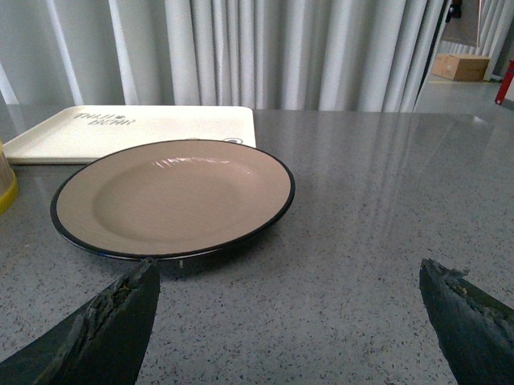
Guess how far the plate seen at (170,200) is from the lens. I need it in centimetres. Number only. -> 34.1
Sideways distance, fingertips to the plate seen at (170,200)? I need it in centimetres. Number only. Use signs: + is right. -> -10.1
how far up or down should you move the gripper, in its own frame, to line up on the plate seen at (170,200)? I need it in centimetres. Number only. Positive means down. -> 10.4
